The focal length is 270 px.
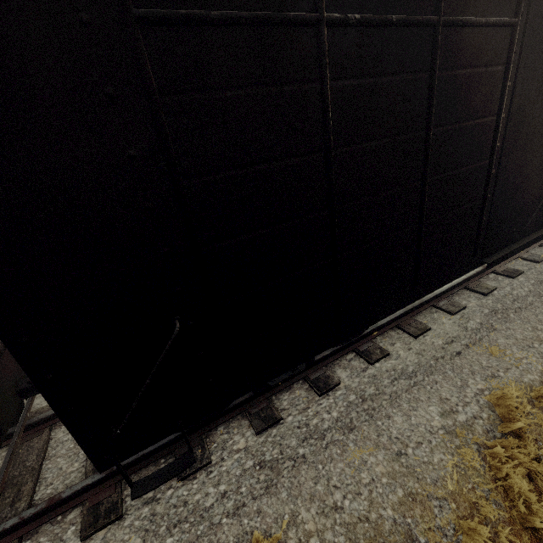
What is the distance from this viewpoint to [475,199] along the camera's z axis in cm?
372

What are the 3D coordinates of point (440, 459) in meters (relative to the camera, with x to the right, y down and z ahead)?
(2.00, 2.22, 3.21)

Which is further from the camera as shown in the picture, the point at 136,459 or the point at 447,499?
the point at 136,459

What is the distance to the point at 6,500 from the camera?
333 centimetres

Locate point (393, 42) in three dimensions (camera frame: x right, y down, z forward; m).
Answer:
(1.06, -1.99, 2.36)

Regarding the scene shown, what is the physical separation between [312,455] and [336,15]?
4440mm

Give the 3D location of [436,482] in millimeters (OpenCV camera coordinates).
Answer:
(1851, 2365, 3045)

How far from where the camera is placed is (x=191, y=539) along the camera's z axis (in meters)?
2.86

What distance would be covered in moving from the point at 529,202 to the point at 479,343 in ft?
8.02

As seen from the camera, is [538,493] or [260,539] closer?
[260,539]

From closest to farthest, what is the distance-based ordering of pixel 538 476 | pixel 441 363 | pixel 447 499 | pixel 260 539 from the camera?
1. pixel 260 539
2. pixel 447 499
3. pixel 538 476
4. pixel 441 363

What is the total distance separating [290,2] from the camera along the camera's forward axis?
188 centimetres

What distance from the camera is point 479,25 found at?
2715 millimetres

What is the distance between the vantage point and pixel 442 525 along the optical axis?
2.81m

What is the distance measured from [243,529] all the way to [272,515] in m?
0.33

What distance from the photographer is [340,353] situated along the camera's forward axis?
4605mm

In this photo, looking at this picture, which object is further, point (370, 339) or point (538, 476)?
point (370, 339)

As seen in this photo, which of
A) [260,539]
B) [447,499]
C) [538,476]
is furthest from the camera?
[538,476]

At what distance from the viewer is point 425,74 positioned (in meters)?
2.63

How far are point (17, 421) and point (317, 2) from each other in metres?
6.29

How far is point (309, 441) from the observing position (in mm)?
3518

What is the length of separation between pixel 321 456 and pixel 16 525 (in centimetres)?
344

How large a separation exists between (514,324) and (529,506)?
304 centimetres
